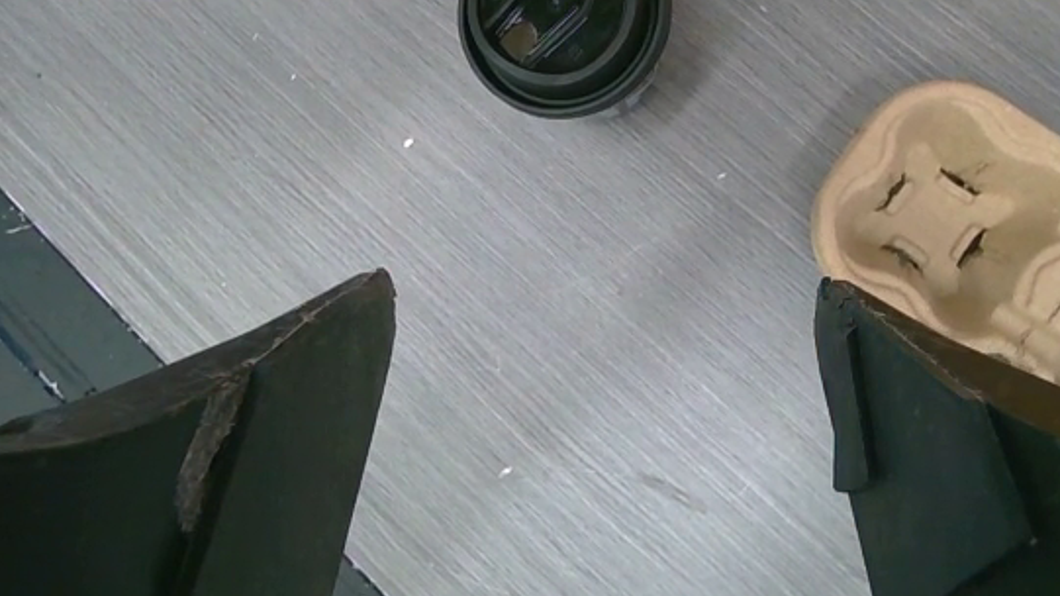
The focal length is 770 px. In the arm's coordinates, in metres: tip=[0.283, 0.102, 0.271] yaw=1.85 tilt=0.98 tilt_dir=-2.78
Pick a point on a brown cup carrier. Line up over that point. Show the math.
Brown cup carrier: at (957, 210)
Where the gripper would land: (665, 290)
Error right in the picture ≈ 0.139 m
Error up in the picture ≈ 0.039 m
Picture right, in the arm's axes = (cos(yaw), sin(yaw)) = (cos(1.85), sin(1.85)) = (-0.276, 0.961)
Picture up, in the arm's axes = (-sin(yaw), cos(yaw)) = (-0.961, -0.276)
Move = error right × picture right + error up × picture up = 0.139 × (-0.276, 0.961) + 0.039 × (-0.961, -0.276) = (-0.076, 0.123) m
New position = tip + move = (0.283, 0.102) + (-0.076, 0.123) = (0.207, 0.225) m
Length of the move = √((-0.076)² + 0.123²) = 0.145 m
Lined up already (within 0.02 m)? 0.145 ≥ 0.02, so no
